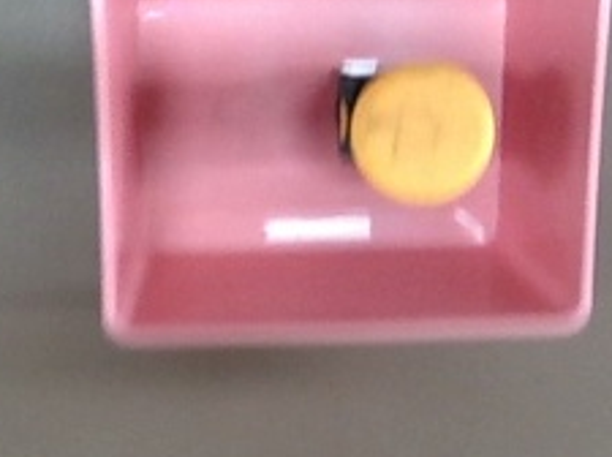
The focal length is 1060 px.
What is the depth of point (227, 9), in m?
0.358
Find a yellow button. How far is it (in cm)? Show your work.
Location: (417, 137)
Endpoints: (341, 133), (496, 133)
Span in pixels = 496 − 341 = 155 px
True span ≈ 4.3 cm
Distance = focal length × true span / span in pixels = 1060 × 4.3 / 155 = 29.4 cm
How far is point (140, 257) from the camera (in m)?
0.355
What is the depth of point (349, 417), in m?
0.393
